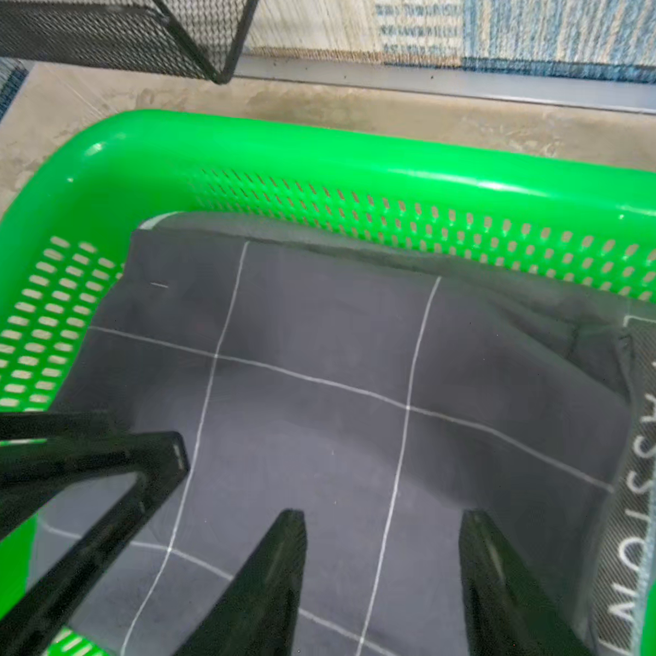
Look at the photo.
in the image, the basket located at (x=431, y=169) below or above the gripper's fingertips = above
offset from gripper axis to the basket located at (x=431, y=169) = right: 1.8 cm, up: 7.4 cm
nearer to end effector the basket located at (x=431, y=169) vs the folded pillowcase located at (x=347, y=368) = the folded pillowcase
